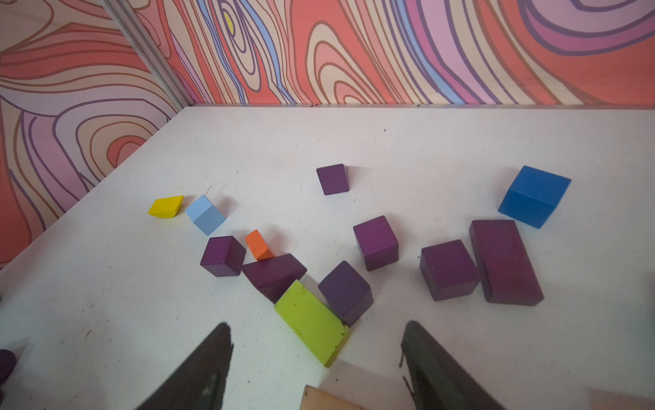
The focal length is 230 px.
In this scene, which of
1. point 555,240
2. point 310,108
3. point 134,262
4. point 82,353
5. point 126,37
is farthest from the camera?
point 126,37

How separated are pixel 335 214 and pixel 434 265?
4.61 inches

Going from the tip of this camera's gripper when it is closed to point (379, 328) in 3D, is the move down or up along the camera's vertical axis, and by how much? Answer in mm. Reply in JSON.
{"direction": "down", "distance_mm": 41}

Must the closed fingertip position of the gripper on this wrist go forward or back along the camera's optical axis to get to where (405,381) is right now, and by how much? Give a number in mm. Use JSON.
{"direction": "forward", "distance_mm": 63}

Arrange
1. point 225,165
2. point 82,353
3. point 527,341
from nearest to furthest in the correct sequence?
point 527,341 → point 82,353 → point 225,165

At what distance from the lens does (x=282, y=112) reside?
438 mm

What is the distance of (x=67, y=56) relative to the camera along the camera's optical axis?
44.8cm

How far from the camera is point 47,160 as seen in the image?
451 mm

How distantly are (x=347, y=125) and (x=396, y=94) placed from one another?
98mm

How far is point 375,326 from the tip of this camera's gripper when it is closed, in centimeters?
10.7

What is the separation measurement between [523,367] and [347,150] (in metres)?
0.256

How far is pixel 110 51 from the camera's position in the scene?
1.639ft

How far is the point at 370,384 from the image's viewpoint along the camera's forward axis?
0.533 feet

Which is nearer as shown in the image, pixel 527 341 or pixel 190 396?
pixel 190 396

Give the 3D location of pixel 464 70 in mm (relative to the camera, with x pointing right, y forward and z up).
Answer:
(198, 306, 167)

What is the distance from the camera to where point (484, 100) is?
31.8cm

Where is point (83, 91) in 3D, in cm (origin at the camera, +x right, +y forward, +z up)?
(-48.4, 47.6, 21.9)

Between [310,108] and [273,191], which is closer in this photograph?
[273,191]

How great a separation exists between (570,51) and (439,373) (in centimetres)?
36.3

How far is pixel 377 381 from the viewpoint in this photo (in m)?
0.162

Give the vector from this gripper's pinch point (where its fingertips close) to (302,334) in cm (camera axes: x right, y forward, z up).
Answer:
(-1.2, 8.5, -4.4)

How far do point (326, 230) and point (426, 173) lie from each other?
12.8cm

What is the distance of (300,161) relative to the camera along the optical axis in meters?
0.333

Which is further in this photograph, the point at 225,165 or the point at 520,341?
the point at 225,165

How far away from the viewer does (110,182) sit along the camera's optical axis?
465 millimetres

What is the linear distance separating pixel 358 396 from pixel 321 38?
424mm

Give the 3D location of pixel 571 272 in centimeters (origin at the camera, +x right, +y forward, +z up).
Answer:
(18.7, 16.8, -4.6)
